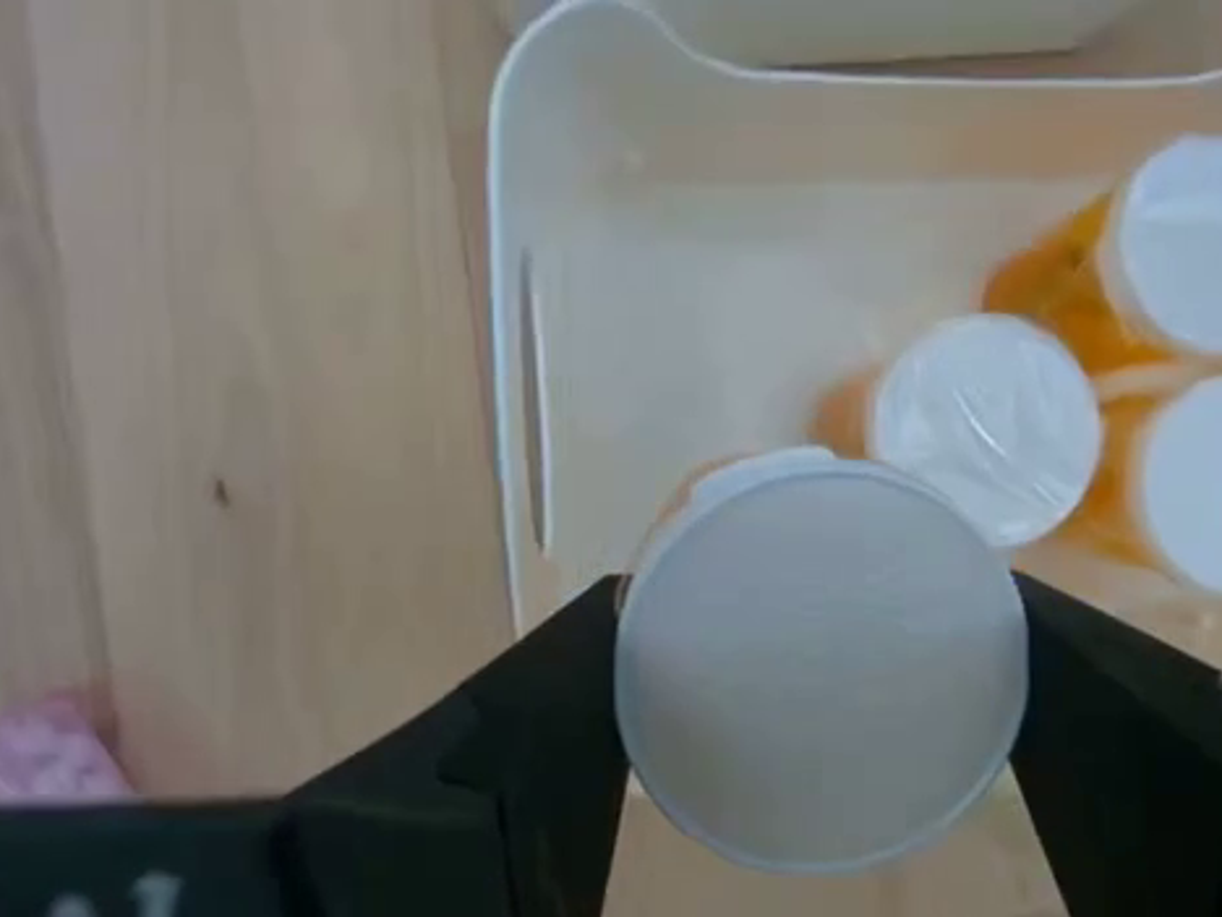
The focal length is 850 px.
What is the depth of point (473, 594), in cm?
21.3
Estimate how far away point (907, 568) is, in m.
0.088
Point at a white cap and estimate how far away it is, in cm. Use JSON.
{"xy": [823, 636], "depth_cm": 8.8}
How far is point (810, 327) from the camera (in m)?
0.228
